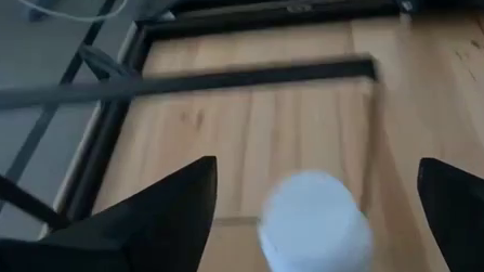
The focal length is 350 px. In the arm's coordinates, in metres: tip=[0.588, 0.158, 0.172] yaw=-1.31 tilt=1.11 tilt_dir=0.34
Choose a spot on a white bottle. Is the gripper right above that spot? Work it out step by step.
White bottle: pixel (315, 235)
Spot straight below the gripper: (335, 231)
Gap right in the image ≈ -0.008 m
Gap up in the image ≈ -0.002 m
Image right, in the arm's axes = (cos(yaw), sin(yaw)) = (cos(-1.31), sin(-1.31)) = (0.258, -0.966)
Image up, in the arm's axes = (-sin(yaw), cos(yaw)) = (0.966, 0.258)
Move = gap right · image right + gap up · image up = -0.008 · (0.258, -0.966) + (-0.002) · (0.966, 0.258) = (-0.004, 0.007) m
New position = tip + move = (0.588, 0.158) + (-0.004, 0.007) = (0.584, 0.165) m
Distance to move = √((-0.004)² + 0.007²) = 0.008 m
Lined up (within 0.02 m)? 0.008 < 0.02, so yes
